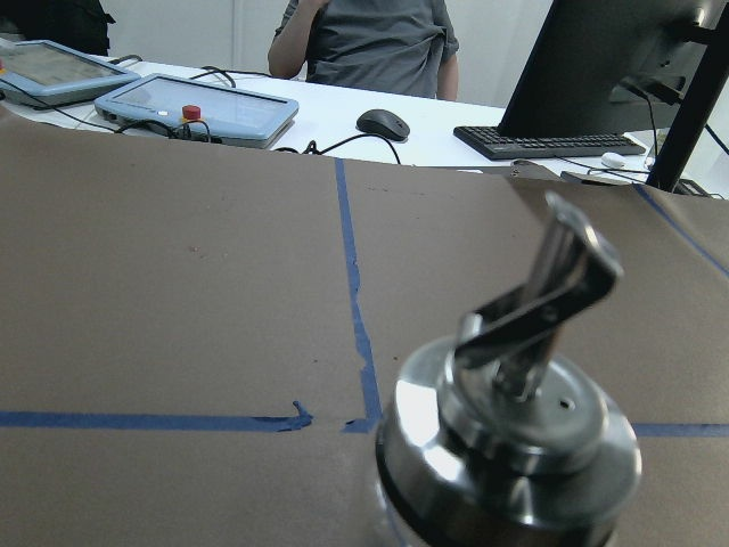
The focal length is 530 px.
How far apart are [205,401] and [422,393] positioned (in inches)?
7.22

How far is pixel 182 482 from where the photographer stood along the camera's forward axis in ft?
0.86

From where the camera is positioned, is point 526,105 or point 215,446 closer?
point 215,446

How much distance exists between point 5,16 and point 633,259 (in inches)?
62.33

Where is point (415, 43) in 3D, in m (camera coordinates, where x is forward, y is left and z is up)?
(1.620, -0.152, 0.701)

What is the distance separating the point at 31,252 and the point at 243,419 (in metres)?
0.23

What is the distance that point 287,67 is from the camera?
1574 millimetres

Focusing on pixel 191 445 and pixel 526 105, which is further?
pixel 526 105

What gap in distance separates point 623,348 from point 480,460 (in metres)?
0.32

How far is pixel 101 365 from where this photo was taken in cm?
31.5

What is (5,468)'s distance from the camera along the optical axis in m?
0.25

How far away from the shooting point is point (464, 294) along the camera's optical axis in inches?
17.29

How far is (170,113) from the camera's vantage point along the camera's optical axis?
2.851 feet

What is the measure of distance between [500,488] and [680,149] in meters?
0.76

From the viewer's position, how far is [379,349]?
0.37 m

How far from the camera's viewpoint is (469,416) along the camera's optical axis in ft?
0.49

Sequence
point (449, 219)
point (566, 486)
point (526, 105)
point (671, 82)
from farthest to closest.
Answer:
point (671, 82) > point (526, 105) > point (449, 219) > point (566, 486)

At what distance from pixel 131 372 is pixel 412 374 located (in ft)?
0.70

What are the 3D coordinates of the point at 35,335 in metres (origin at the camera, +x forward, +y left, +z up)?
(0.326, 0.205, -0.040)

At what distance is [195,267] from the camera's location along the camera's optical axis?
16.15 inches

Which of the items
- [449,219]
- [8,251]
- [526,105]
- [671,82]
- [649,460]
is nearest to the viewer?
[649,460]

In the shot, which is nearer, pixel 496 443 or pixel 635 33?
pixel 496 443

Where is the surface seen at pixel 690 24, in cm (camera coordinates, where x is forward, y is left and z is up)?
(71.9, -44.6, 34.0)
